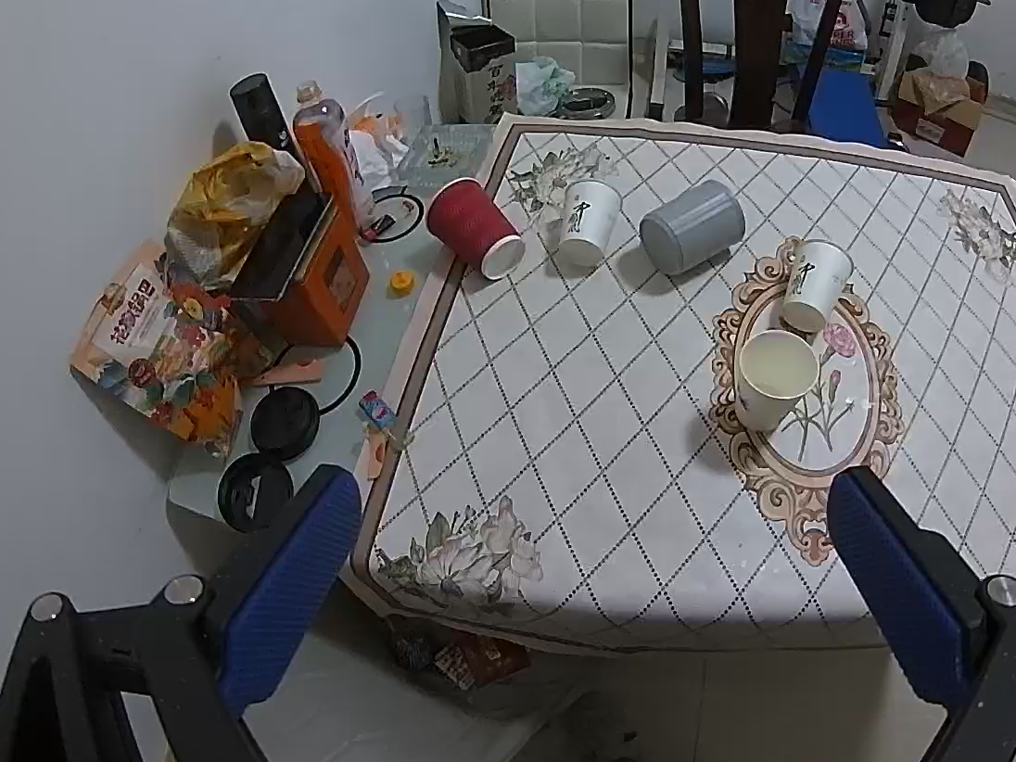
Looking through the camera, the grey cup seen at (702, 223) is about 63.6 centimetres away.
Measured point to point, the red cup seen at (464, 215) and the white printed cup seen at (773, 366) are 38.6 centimetres apart.
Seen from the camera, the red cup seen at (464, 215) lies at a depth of 65.4 centimetres.
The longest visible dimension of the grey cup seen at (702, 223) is 12.3 centimetres.
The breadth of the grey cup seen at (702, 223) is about 7.8 centimetres.
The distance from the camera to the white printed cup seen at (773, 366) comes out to 49.7 centimetres.
